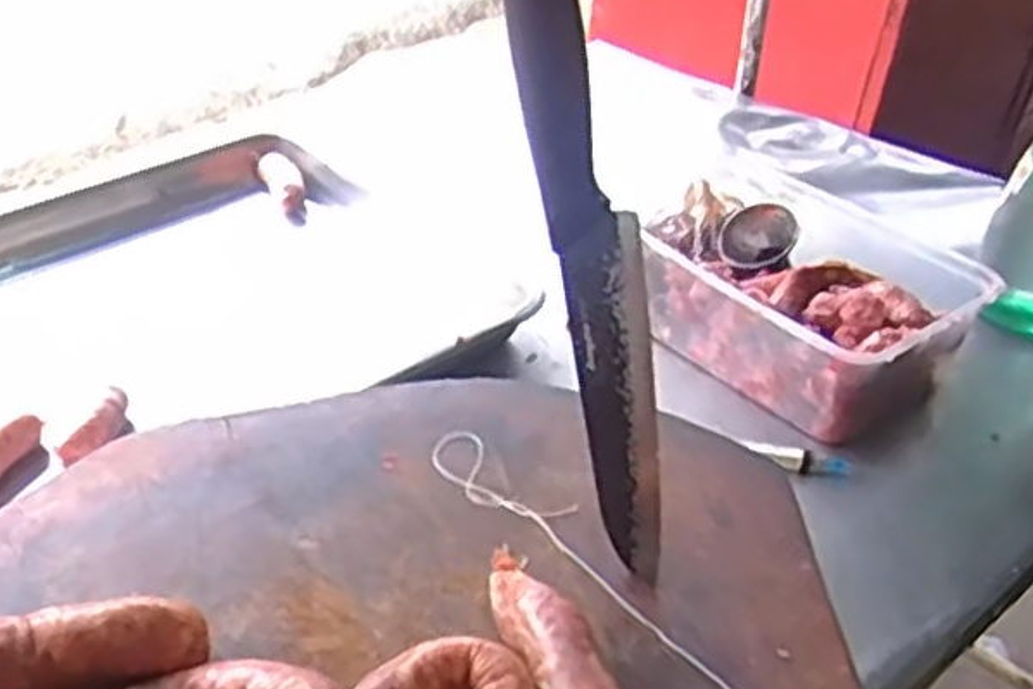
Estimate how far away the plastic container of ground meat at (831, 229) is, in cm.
74.8
